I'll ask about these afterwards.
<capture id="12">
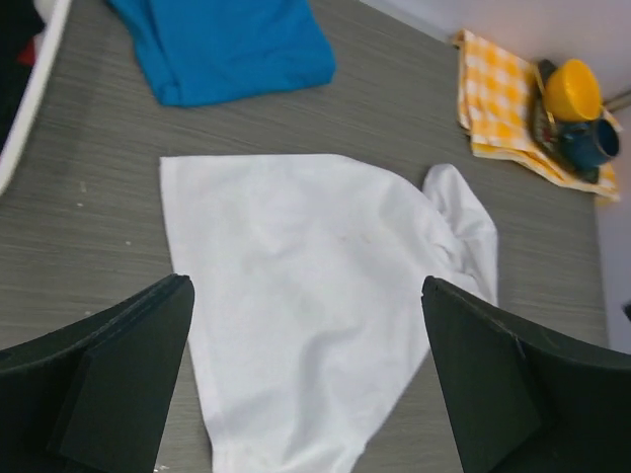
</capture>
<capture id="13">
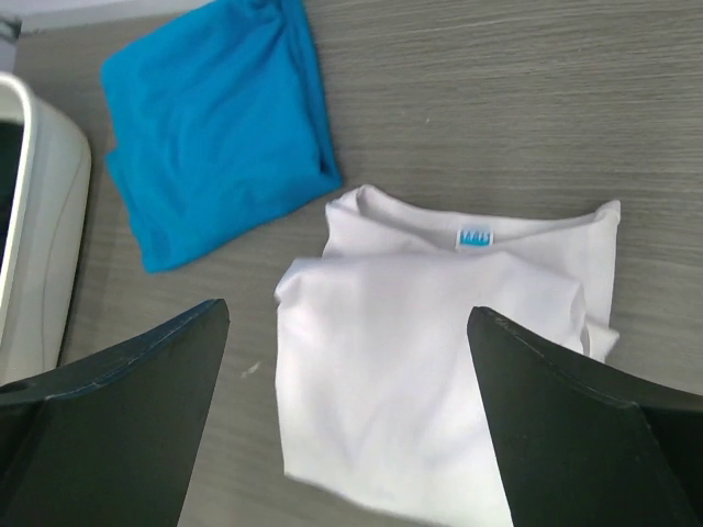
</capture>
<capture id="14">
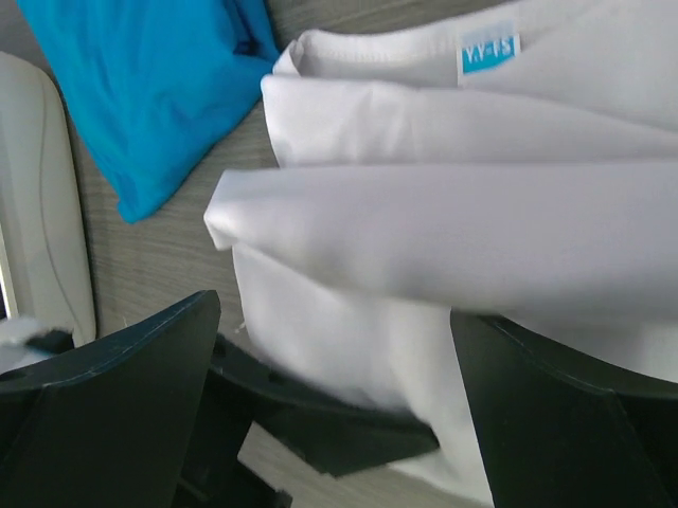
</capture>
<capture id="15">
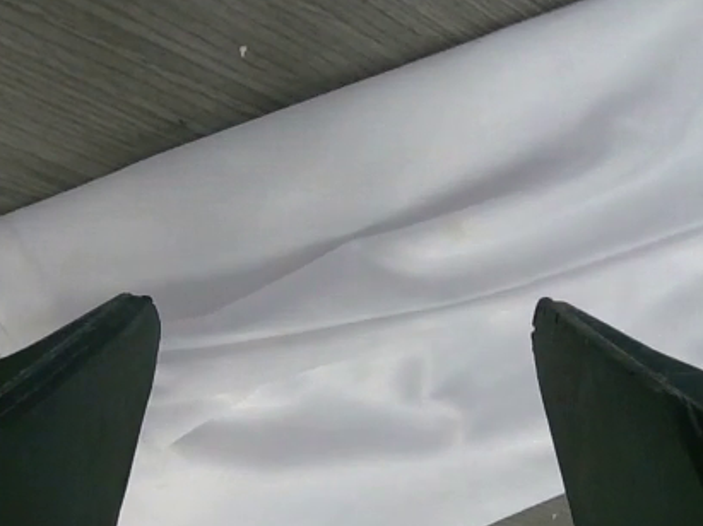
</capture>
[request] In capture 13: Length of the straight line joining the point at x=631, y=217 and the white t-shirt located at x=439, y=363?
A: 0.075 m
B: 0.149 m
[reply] B
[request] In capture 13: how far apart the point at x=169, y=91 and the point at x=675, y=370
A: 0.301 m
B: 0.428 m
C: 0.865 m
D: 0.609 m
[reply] B
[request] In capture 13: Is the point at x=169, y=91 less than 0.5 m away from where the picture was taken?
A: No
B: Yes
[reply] B
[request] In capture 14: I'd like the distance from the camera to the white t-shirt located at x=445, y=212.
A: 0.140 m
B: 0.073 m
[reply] A
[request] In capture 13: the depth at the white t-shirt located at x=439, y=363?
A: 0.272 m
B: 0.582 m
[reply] A
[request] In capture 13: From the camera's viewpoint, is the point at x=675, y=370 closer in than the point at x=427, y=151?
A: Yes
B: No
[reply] A
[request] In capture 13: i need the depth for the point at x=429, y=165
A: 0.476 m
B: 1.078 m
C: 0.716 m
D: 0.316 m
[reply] D
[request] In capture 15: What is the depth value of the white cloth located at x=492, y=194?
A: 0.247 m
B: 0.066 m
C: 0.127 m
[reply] A
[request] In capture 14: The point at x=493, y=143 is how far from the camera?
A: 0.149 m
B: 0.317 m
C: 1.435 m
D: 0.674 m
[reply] A
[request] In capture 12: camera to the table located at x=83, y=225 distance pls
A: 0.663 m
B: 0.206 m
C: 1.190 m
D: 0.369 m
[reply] D
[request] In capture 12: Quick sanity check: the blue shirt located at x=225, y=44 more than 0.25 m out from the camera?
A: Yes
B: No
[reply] A
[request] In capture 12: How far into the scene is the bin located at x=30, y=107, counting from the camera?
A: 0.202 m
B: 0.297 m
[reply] B
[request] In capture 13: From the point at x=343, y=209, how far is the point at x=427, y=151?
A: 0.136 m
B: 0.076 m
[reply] B
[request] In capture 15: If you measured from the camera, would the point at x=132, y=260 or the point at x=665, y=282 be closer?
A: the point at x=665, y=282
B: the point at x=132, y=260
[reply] B
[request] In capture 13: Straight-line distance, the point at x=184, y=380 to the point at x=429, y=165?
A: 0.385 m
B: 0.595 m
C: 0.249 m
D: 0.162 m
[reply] C
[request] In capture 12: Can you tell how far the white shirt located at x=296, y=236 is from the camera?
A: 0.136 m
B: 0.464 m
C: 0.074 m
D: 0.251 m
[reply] B
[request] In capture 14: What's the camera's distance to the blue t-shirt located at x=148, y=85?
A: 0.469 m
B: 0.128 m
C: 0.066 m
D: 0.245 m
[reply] D
